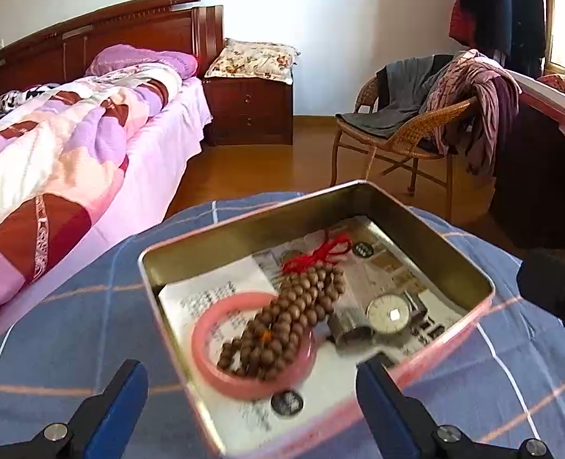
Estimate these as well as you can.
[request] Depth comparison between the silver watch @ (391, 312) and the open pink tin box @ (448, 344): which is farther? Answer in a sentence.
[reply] That's the silver watch.
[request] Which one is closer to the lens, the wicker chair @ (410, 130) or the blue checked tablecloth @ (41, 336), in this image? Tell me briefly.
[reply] Looks like the blue checked tablecloth.
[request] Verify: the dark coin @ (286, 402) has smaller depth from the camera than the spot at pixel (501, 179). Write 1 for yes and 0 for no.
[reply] 1
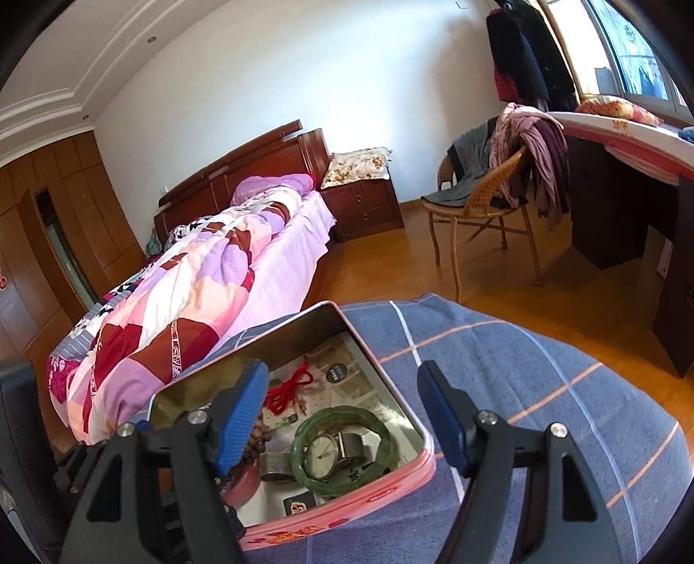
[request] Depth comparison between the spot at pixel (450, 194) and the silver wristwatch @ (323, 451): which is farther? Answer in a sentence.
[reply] That's the spot at pixel (450, 194).
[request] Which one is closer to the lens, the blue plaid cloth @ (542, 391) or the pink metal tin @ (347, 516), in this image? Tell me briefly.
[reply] Looks like the pink metal tin.
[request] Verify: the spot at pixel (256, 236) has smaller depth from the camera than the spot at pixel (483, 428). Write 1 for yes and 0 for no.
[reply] 0
